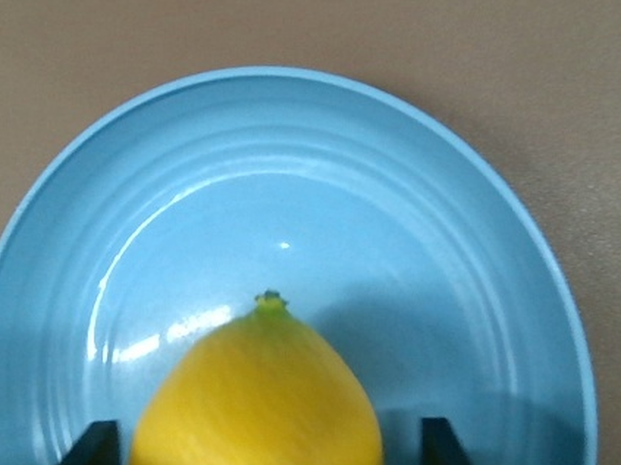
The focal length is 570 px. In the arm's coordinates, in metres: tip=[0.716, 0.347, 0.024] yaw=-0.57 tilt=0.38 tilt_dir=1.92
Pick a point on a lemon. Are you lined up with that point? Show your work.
Lemon: at (253, 445)
Going straight down, the gripper lands at: (271, 431)
Error right in the picture ≈ 0.014 m (measured parallel to the ground, though from here the point appears left of the landing spot)
Error up in the picture ≈ 0.010 m (measured parallel to the ground, though from here the point appears below the landing spot)
Picture right, in the arm's axes = (cos(yaw), sin(yaw)) = (cos(-0.57), sin(-0.57)) = (0.842, -0.540)
Picture up, in the arm's axes = (-sin(yaw), cos(yaw)) = (0.540, 0.842)
Move = error right · picture right + error up · picture up = 0.014 · (0.842, -0.540) + 0.010 · (0.540, 0.842) = (0.017, 0.001) m
Target = tip + move = (0.716, 0.347) + (0.017, 0.001) = (0.733, 0.348) m
Length of the move = √(0.017² + 0.001²) = 0.017 m
Lined up (within 0.02 m)? 0.017 < 0.02, so yes
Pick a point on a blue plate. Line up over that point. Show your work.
Blue plate: at (276, 192)
Going straight down, the gripper lands at: (271, 431)
Error right in the picture ≈ -0.004 m
Error up in the picture ≈ 0.072 m
Picture right, in the arm's axes = (cos(yaw), sin(yaw)) = (cos(-0.57), sin(-0.57)) = (0.842, -0.540)
Picture up, in the arm's axes = (-sin(yaw), cos(yaw)) = (0.540, 0.842)
Move = error right · picture right + error up · picture up = -0.004 · (0.842, -0.540) + 0.072 · (0.540, 0.842) = (0.036, 0.063) m
Target = tip + move = (0.716, 0.347) + (0.036, 0.063) = (0.752, 0.410) m
Length of the move = √(0.036² + 0.063²) = 0.073 m
Lined up to begin with (within 0.02 m)? 0.073 ≥ 0.02, so no
